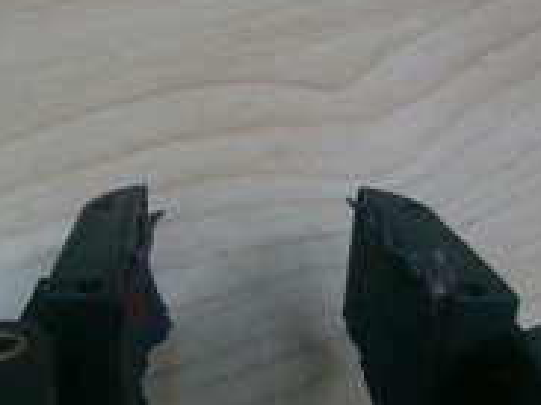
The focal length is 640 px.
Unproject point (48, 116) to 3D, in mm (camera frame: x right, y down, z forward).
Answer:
(-49, -19, 138)

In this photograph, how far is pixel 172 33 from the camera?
155 millimetres

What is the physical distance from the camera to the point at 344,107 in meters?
0.15

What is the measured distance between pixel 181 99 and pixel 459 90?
0.06 meters

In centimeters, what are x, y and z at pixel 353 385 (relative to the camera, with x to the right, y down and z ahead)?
(1.4, 3.2, 11.4)

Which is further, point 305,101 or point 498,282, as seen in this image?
point 305,101

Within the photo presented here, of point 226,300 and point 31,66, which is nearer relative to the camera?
point 226,300

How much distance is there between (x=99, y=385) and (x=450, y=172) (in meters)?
0.09

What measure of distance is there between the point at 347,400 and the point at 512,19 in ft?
0.36

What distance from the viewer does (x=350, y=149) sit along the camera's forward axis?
0.468ft

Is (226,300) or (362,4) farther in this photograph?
(362,4)

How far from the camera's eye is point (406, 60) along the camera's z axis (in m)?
0.16

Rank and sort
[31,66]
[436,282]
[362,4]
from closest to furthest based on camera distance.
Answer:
[436,282] → [31,66] → [362,4]

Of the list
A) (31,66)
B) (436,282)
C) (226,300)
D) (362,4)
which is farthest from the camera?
(362,4)

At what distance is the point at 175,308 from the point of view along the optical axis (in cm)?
11.8

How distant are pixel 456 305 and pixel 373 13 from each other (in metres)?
0.11

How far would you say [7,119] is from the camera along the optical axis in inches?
5.37

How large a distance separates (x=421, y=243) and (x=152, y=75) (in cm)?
8.6

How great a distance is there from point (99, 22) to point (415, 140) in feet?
0.26

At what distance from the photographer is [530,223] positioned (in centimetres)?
13.7

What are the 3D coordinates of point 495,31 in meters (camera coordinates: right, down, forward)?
(0.055, -0.042, 0.168)

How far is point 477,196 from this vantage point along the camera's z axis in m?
0.14

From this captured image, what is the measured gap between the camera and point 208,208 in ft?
0.43
